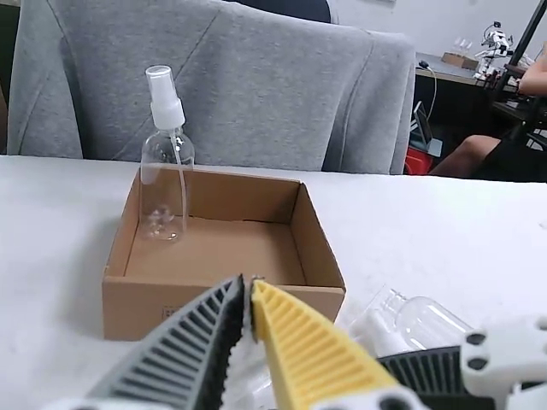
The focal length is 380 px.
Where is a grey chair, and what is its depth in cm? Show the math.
Pixel: (257, 85)
Opposite edges: (12, 72), (412, 93)
Size in pixels = √((412 − 12)² + (93 − 72)²) = 401 px
Real size ≈ 46.5 cm
Depth = focal length × real size / size in pixels = 380 × 46.5 / 401 = 44.1 cm
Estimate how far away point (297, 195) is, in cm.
37.8
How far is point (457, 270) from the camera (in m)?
0.380
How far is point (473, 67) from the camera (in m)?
1.655
